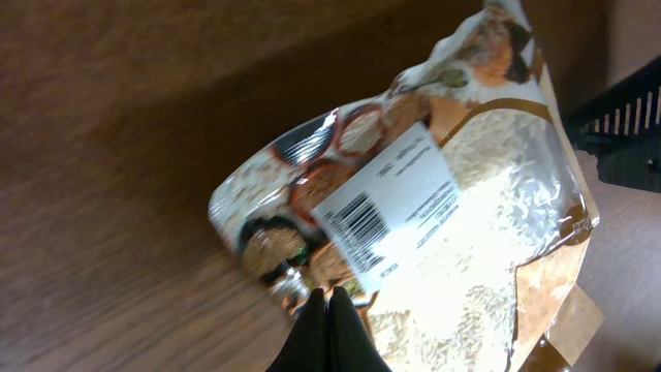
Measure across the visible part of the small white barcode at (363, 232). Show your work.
Real size: about 1.6 cm
Edge pixels: (343, 245), (384, 220)
Apparent size = sqrt((384 - 343)^2 + (245 - 220)^2) = 48 px
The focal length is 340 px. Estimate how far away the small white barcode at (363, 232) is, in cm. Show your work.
Depth = focal length * real size / apparent size = 340 * 1.6 / 48 = 11.3 cm
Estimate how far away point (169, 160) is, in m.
0.100
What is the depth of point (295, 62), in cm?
11.2
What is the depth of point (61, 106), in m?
0.086
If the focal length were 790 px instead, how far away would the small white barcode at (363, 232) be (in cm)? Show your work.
Depth = focal length * real size / apparent size = 790 * 1.6 / 48 = 26.3 cm
